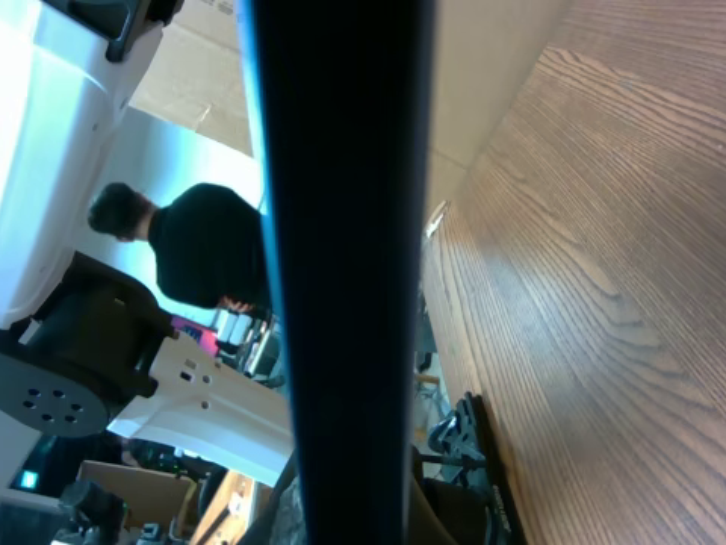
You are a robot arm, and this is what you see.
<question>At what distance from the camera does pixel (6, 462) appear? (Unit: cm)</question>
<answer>Maybe 424.4 cm.</answer>
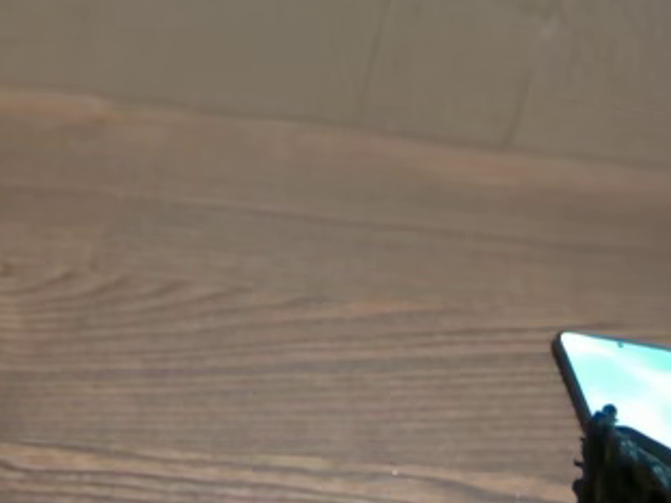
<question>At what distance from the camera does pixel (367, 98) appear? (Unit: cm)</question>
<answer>Maybe 62.9 cm.</answer>
